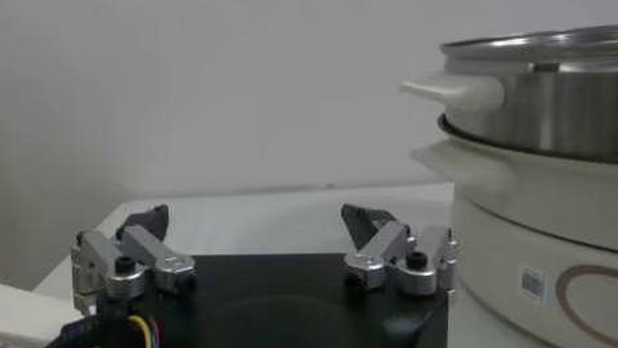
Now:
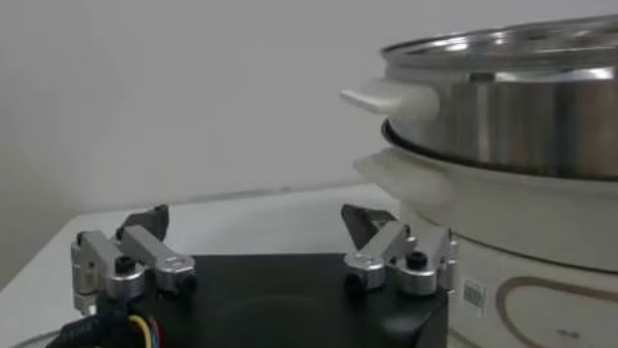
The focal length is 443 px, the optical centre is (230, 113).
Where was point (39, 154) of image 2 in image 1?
[96, 142]
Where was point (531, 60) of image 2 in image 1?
[598, 51]
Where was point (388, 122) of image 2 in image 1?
[445, 116]
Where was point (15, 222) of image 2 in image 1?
[70, 206]
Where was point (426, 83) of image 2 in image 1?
[488, 74]
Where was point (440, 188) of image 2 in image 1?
[500, 176]
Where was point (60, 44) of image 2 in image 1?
[121, 38]
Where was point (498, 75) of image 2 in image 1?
[562, 66]
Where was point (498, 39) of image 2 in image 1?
[562, 40]
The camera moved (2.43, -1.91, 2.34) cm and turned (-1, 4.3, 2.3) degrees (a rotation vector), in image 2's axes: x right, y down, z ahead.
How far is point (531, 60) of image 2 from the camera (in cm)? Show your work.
Same point in image 1: (598, 51)
Lens distortion: small
Corrected for the turn = (598, 51) rotated by (1, -4.3, -2.3) degrees = (543, 33)
Disparity in y = 33 - 60 = -27 px
Pixels from centre = 33 - 113 = -80 px
Depth = (focal length × move down - pixels from centre × move ahead) / disparity = (443 × (-1.91) - (-80) × 2.34) / (-27) = (-846.13 - (-187.2)) / (-27) = -658.93 / (-27) = 24.4 cm
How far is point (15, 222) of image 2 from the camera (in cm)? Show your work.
Same point in image 1: (70, 206)
Lens distortion: small
Corrected for the turn = (70, 206) rotated by (1, -4.3, -2.3) degrees = (36, 208)
Disparity in x = 36 - 15 = 21 px
Pixels from centre = 36 - 230 = -194 px
Depth = (focal length × move right - pixels from centre × move ahead) / disparity = (443 × 2.43 - (-194) × 2.34) / 21 = (1076.49 - (-453.96)) / 21 = 1530.45 / 21 = 72.9 cm
